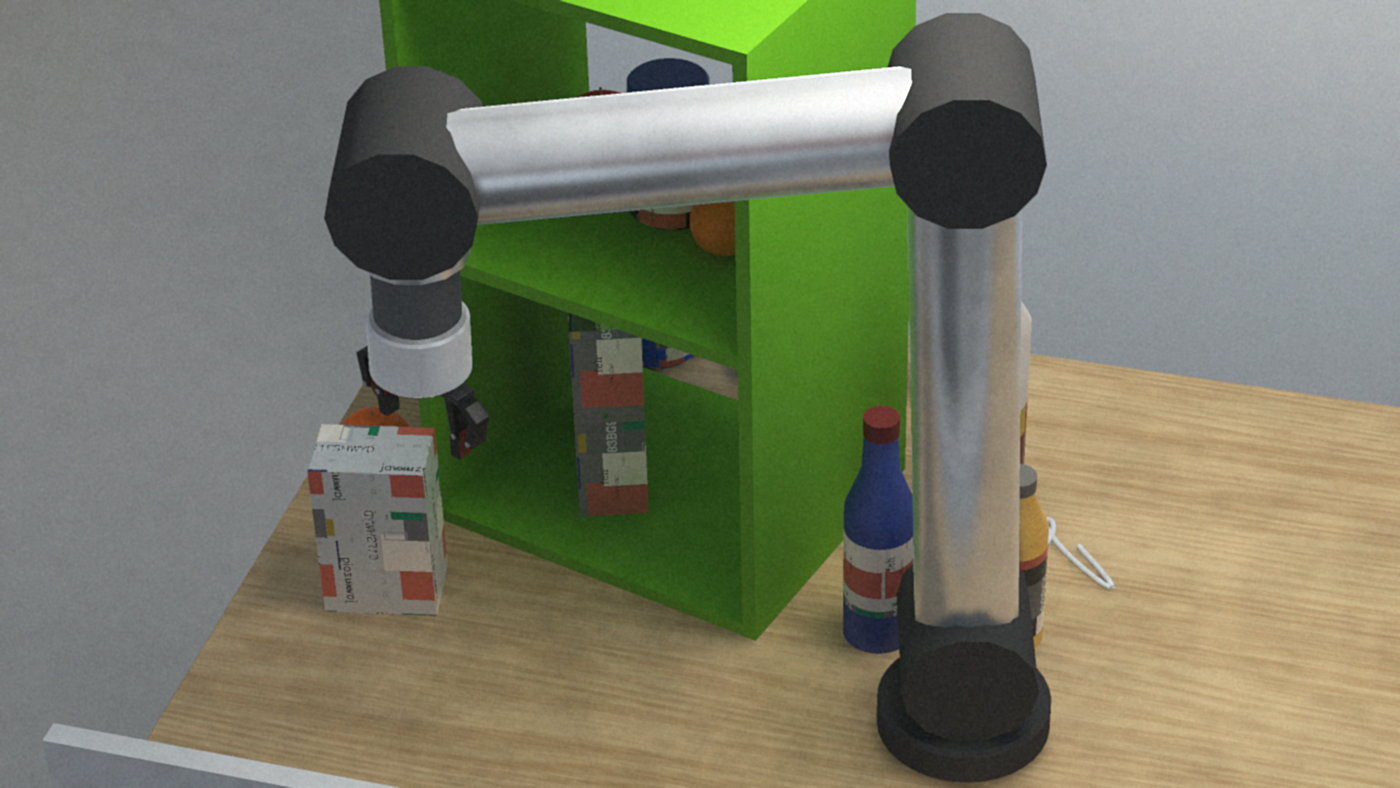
### Distance between point column 661, row 347 and the bottle at column 876, row 537 please
Round it.
Roughly 46 cm

### Distance between point column 159, row 196 and the box at column 378, row 519 please
Round it.
Roughly 218 cm

### Distance between point column 209, row 622 and point column 1352, row 683 please
Round it.
Roughly 175 cm

### Distance between point column 894, row 362 and point column 1324, row 15 please
Round it.
Roughly 65 cm

### Could you estimate how far the box at column 378, row 519 is from the camera? Round it.
Roughly 256 cm

### How far is point column 1066, row 329 from where the picture was taken? Round it.
Roughly 331 cm

